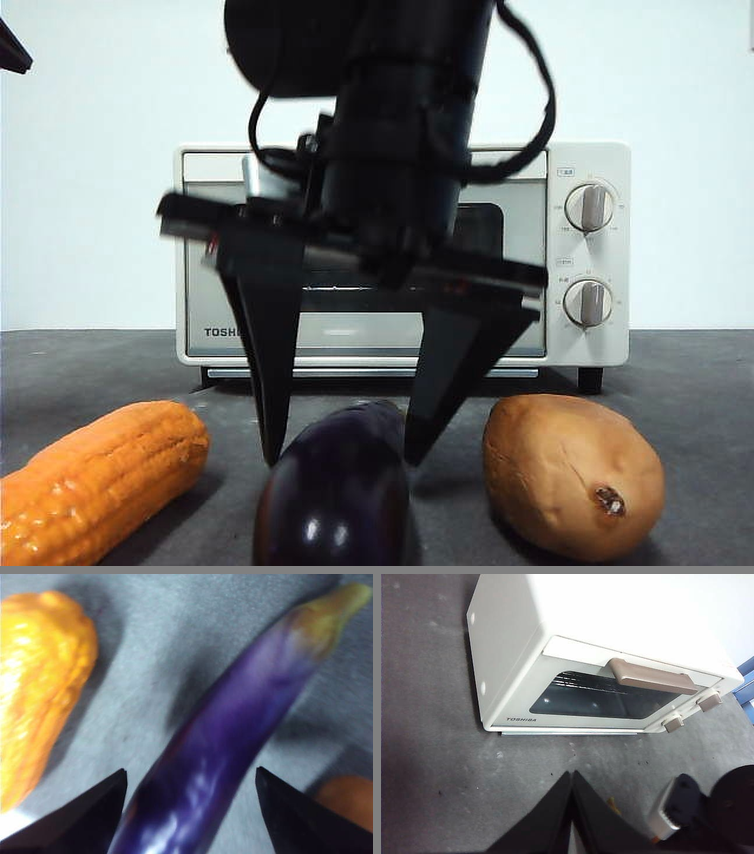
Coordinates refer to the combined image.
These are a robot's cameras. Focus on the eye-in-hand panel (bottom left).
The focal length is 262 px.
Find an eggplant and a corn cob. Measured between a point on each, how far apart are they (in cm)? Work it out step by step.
Eggplant: pixel (233, 743), depth ~ 11.8 cm
Corn cob: pixel (35, 690), depth ~ 12.1 cm
Gap in the image plane ~ 9.3 cm
Depth gap = 12.1 - 11.8 = 0.3 cm
Distance = sqrt(gap in the image plane**2 + depth gap**2) = sqrt(9.3**2 + 0.3**2) = 9.3 cm
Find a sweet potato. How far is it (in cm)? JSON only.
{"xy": [344, 798], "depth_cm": 12.0}
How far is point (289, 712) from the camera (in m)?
0.137
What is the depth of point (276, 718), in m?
0.126
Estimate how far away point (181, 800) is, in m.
0.103
